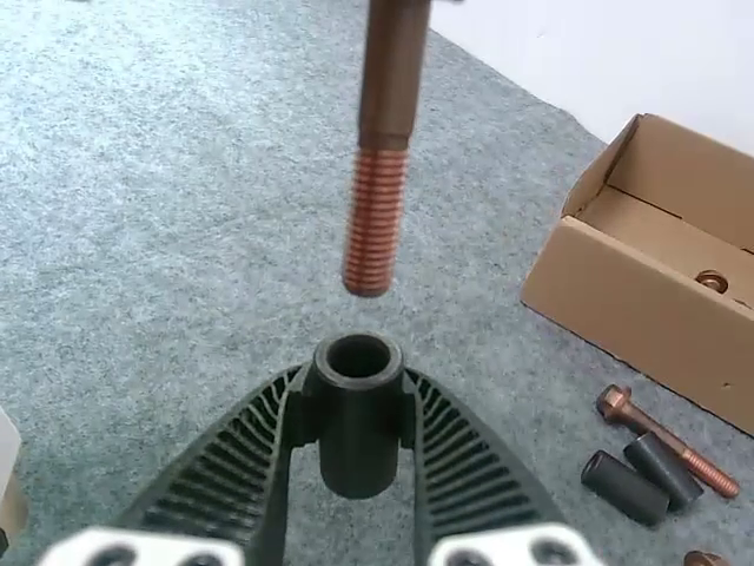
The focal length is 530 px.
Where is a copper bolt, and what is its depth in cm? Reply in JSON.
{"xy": [616, 407], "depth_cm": 27.3}
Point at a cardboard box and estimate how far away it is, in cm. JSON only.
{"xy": [657, 212], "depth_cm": 43.1}
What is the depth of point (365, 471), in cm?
12.6
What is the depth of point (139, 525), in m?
0.076
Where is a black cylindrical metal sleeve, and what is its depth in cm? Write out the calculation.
Pixel: (632, 494)
Opposite edges: (614, 506), (636, 473)
Apparent size = sqrt((636 - 614)^2 + (506 - 473)^2) = 40 px
True size: about 1.8 cm
Depth = focal length * true size / apparent size = 530 * 1.8 / 40 = 23.9 cm
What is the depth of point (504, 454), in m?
0.094
